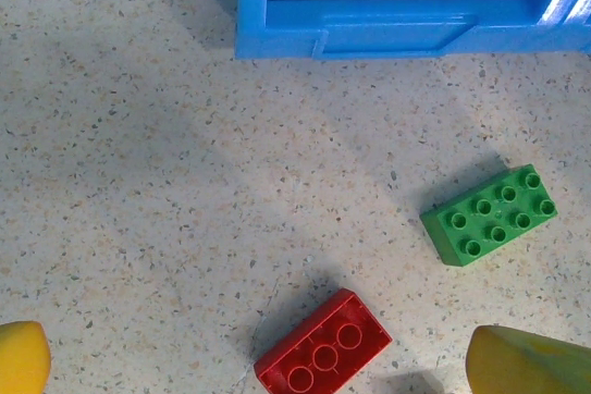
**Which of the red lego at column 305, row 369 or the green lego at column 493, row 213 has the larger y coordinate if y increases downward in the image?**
The red lego.

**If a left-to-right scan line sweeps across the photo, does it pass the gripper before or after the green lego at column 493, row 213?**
Before.

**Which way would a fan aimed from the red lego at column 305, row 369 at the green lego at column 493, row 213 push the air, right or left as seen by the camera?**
Right.

